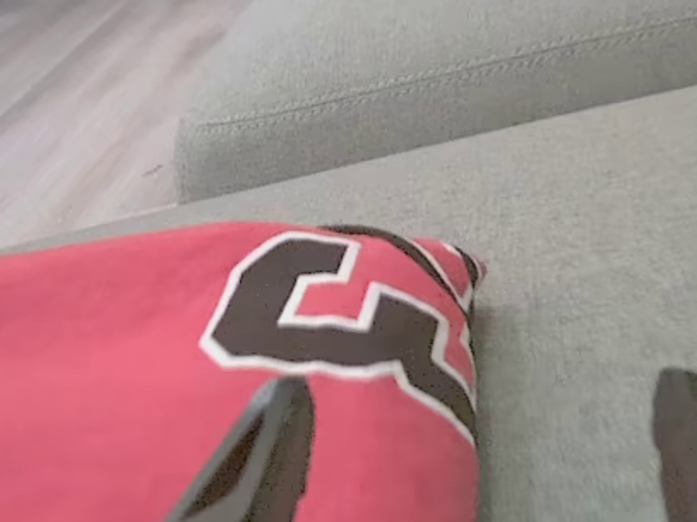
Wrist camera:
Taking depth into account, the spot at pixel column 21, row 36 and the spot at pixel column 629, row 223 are 2.72 m apart.
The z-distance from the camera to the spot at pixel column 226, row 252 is 0.20 m.
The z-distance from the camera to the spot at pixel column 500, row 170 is 0.30 m.
